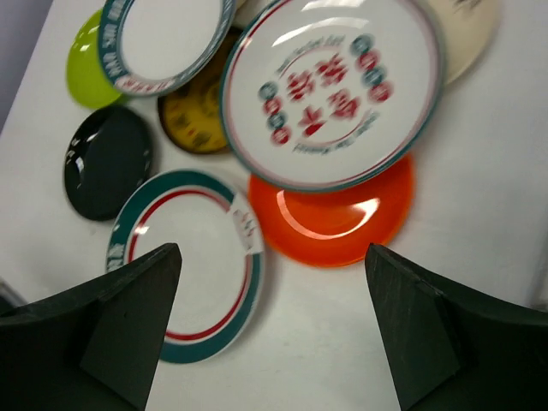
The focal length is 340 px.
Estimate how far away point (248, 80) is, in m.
0.334
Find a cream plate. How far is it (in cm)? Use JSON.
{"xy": [341, 96], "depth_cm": 30.1}
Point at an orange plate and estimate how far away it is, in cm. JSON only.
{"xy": [322, 230], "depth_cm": 30.7}
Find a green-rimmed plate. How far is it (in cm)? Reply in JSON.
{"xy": [189, 209], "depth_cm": 37.4}
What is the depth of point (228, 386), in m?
0.325
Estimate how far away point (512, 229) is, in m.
0.252
